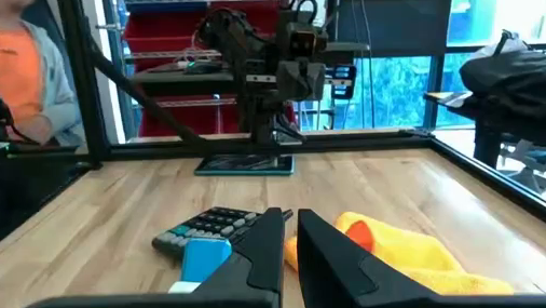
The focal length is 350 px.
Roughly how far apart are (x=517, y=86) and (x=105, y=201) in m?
1.183

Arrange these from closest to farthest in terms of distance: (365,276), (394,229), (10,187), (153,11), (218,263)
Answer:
(365,276) → (218,263) → (394,229) → (10,187) → (153,11)

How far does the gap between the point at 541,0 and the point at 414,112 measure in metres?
1.468

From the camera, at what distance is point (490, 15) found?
3.381 meters

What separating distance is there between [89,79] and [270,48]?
36.1 cm

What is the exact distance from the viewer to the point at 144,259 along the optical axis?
40.3cm

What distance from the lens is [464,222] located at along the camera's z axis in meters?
0.468

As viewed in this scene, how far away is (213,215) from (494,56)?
1.432 m

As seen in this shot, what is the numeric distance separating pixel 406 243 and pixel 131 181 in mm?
492

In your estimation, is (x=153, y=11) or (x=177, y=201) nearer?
(x=177, y=201)

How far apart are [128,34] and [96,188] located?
1.874 metres

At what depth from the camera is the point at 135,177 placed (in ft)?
2.155

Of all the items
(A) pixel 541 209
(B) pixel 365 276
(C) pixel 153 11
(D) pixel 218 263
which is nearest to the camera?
(B) pixel 365 276

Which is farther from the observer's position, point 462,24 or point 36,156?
point 462,24

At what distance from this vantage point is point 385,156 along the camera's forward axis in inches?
28.87

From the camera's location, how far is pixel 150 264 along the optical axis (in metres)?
0.394

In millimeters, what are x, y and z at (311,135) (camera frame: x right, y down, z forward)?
(89, -43, 832)

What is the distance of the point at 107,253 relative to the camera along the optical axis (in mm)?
417

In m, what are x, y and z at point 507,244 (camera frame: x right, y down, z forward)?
(0.276, 0.107, 0.414)

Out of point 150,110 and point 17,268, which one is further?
point 150,110

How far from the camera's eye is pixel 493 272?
1.205 feet

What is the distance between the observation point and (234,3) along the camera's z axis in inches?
71.42

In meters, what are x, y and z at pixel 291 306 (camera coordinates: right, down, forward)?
(0.018, 0.144, 0.326)
